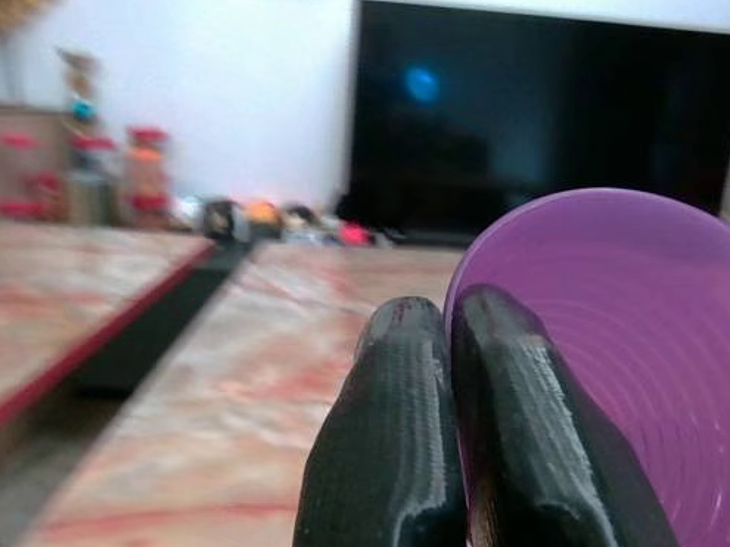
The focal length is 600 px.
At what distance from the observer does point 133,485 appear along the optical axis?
0.39 metres

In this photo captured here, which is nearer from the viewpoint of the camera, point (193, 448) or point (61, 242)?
point (193, 448)

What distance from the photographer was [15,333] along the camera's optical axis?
62.3 cm

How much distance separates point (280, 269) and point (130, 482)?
0.54m

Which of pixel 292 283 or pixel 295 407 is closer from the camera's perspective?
pixel 295 407

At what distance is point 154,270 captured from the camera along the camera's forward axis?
87.8 centimetres

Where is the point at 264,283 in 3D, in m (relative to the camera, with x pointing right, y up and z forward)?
(-0.141, -0.015, 0.840)

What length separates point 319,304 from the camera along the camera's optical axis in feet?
2.50

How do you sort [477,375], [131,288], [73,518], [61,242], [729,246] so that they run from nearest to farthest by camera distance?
[477,375] → [729,246] → [73,518] → [131,288] → [61,242]

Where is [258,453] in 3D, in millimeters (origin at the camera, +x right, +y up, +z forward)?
(-76, -129, 430)

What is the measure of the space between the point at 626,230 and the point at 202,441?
1.286 ft

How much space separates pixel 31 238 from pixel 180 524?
0.80 metres

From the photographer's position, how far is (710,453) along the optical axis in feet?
0.38

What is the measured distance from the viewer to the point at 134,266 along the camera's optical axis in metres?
0.90

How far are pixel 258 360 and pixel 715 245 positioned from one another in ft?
1.67

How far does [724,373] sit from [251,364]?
1.622 feet

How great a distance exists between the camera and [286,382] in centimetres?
54.1

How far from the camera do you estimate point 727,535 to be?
106 mm

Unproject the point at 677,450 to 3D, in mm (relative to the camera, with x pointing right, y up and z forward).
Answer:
(65, -37, 121)

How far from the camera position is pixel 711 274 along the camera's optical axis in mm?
117

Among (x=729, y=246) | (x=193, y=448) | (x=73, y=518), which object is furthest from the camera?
(x=193, y=448)

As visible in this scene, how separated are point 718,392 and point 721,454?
0.040ft

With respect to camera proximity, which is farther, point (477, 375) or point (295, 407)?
point (295, 407)
